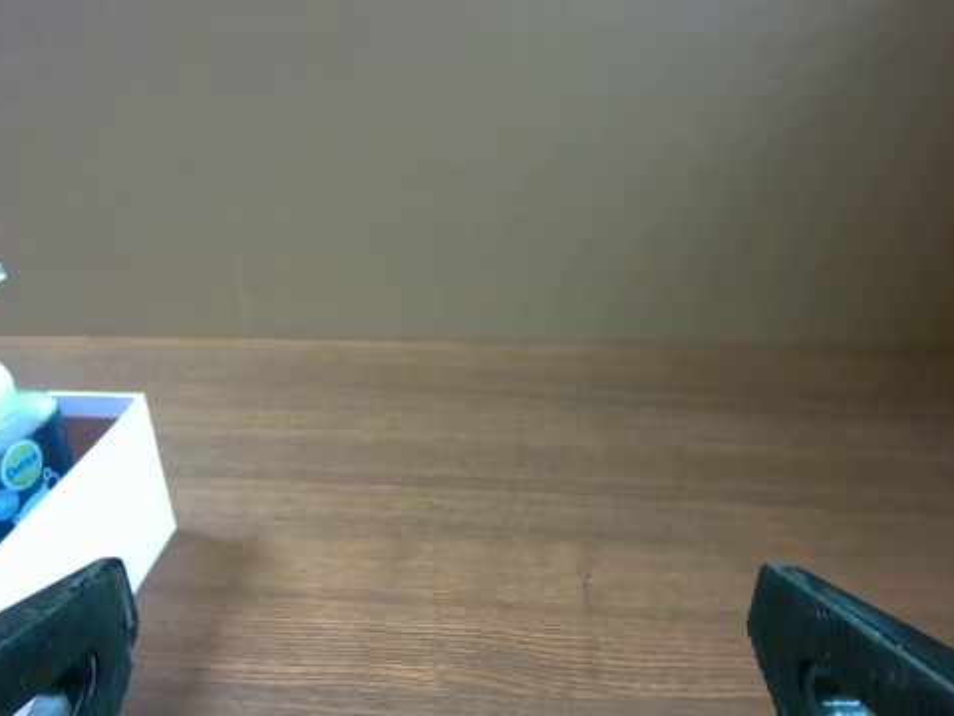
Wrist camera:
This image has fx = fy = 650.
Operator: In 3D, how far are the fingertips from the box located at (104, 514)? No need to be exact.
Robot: 28 cm.
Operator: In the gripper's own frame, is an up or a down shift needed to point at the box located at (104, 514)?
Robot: Down.
